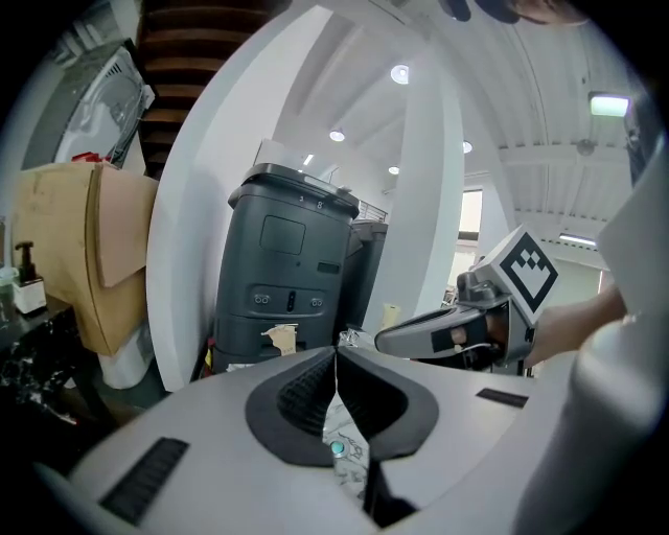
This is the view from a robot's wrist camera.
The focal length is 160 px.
Operator: In this image, which is closer: the spot at pixel 370,190 or the spot at pixel 379,321?
Robot: the spot at pixel 379,321
Operator: depth of the spot at pixel 217,158
In inches, please. Roughly is fine.
Robot: 19 inches
Operator: camera to the spot at pixel 343,163 distance pls
In inches, please. Roughly is fine.
Robot: 201 inches
Operator: How far from the camera would you say the spot at pixel 462,320 is? In inches, please. Roughly is fine.
Robot: 4 inches
Operator: What's the range from the camera to the spot at pixel 448,203? In inches, please. Roughly is fine.
Robot: 20 inches
Operator: For this image, determine the depth of the spot at pixel 382,154. In inches, please. Roughly is fine.
Robot: 200 inches
